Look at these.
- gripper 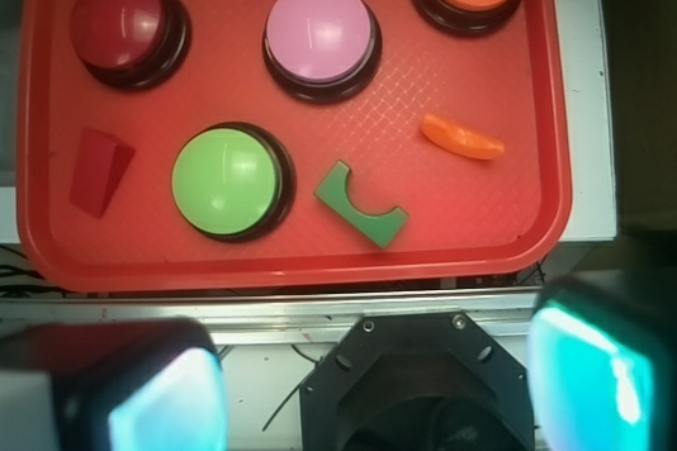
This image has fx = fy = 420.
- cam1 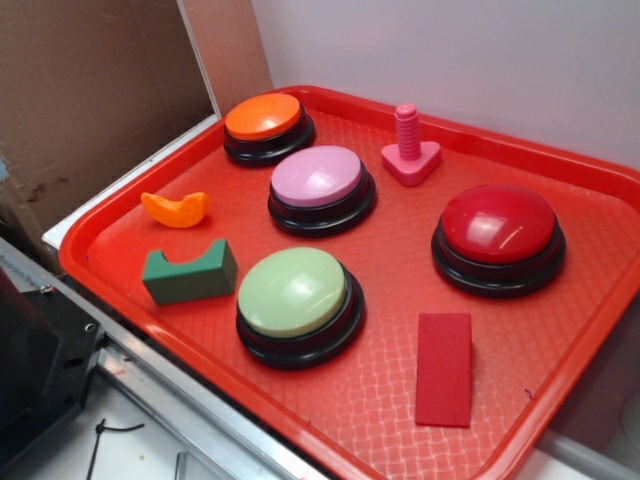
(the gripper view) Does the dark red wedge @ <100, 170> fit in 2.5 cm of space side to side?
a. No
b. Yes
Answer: a
